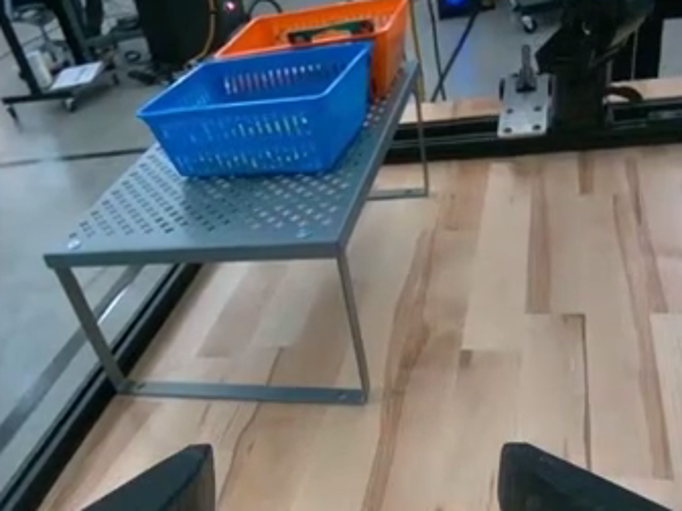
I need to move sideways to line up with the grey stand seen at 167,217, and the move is 106 mm left.
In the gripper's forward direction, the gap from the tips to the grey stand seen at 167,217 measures 368 mm.
